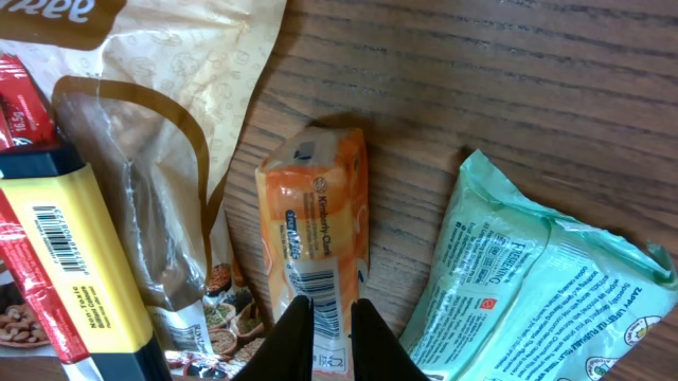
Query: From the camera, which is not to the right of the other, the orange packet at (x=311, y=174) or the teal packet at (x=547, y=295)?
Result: The orange packet.
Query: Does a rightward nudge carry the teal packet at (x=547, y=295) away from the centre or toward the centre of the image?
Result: Away from the centre.
